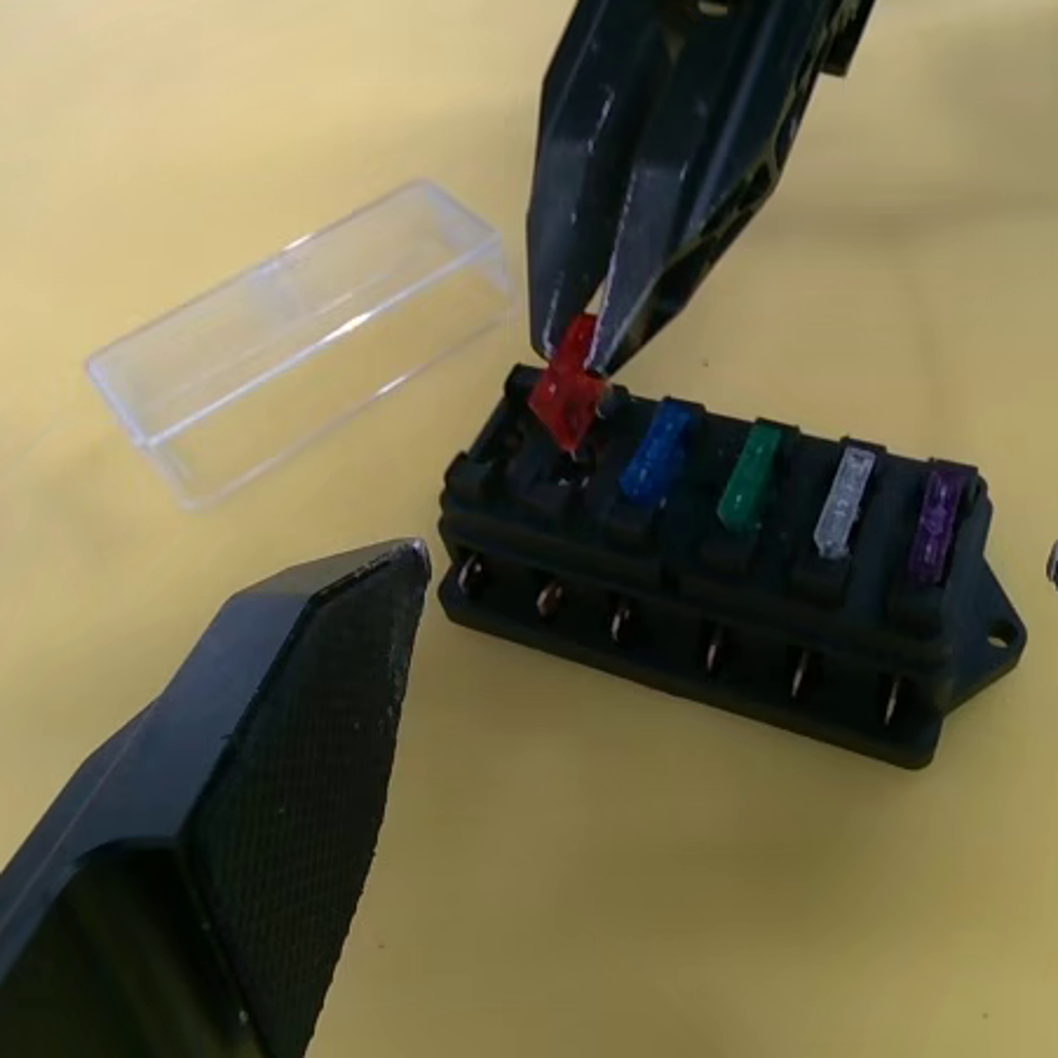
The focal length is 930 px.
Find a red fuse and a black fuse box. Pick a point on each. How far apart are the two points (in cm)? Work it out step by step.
Red fuse: at (566, 395), depth: about 15.7 cm
Black fuse box: at (843, 653), depth: about 15.5 cm
Difference in the image plane: about 6.3 cm
Depth difference = 15.7 - 15.5 = 0.2 cm
Distance = sqrt(difference in the image plane^2 + depth difference^2) = sqrt(6.3^2 + 0.2^2) = 6.3 cm
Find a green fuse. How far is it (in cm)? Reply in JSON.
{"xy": [742, 496], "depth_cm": 15.8}
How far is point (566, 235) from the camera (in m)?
0.15
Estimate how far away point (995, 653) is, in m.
0.16
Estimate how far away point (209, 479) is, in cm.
20.8
